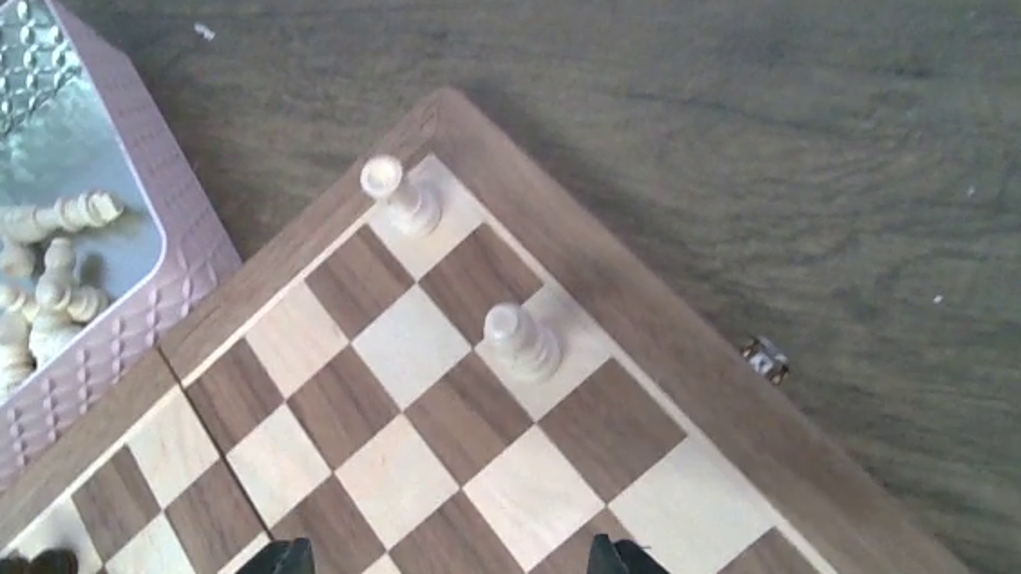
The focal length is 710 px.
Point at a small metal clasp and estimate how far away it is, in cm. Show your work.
Position in the image: (766, 361)
Edges: (750, 342), (784, 377)
Span in pixels = sqrt((784 - 750)**2 + (377 - 342)**2) = 49 px
Real span ~ 1.3 cm
Depth = focal length * real span / span in pixels = 710 * 1.3 / 49 = 18.8 cm
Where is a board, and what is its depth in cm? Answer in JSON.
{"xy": [460, 493], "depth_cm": 21.0}
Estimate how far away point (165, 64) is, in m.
0.34
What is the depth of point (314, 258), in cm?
24.9
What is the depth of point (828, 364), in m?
0.21
